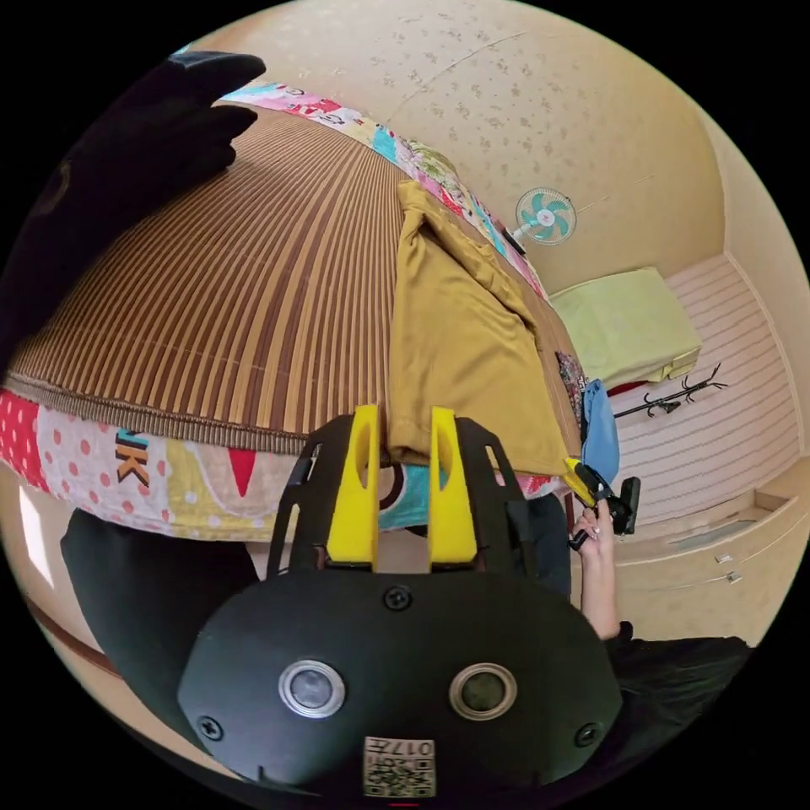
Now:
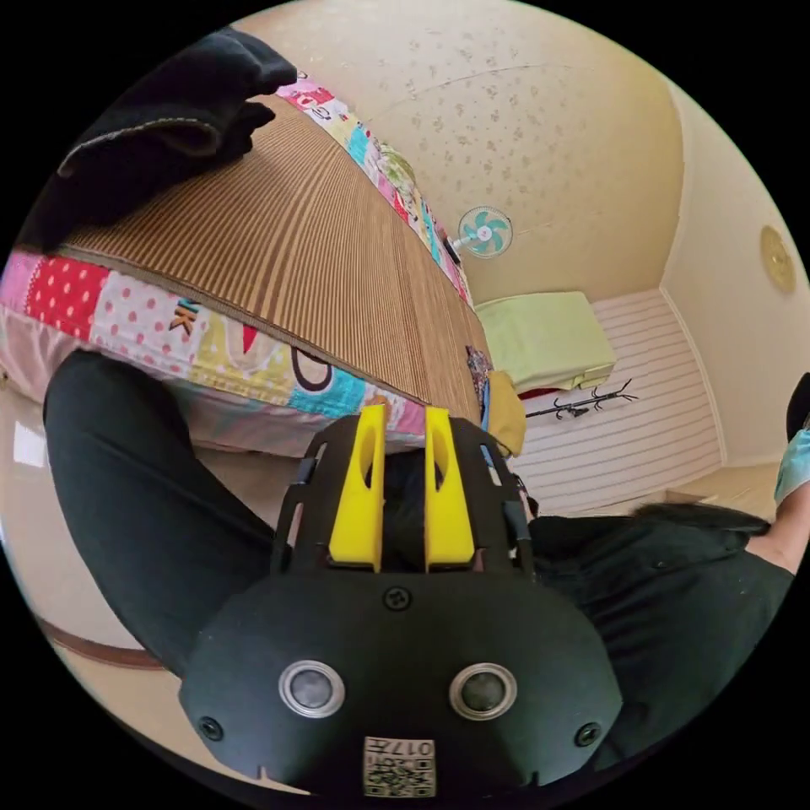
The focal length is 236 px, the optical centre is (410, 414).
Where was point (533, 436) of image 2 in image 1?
[625, 437]
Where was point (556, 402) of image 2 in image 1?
[646, 398]
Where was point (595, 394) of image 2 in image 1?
[685, 385]
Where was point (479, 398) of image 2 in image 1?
[577, 414]
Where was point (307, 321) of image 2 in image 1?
[346, 401]
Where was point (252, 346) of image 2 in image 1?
[253, 479]
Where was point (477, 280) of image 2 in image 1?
[547, 270]
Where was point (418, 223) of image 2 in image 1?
[474, 217]
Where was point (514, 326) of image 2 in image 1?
[592, 315]
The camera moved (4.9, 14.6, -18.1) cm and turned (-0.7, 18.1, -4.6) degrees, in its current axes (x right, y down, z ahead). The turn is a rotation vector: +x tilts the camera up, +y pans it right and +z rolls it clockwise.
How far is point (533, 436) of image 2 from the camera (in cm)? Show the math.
Same point in image 1: (625, 437)
Lens distortion: too large to triangulate
Depth by eye ~ 331.4 cm
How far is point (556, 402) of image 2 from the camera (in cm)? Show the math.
Same point in image 1: (646, 398)
Lens distortion: too large to triangulate
Depth by eye ~ 311.5 cm
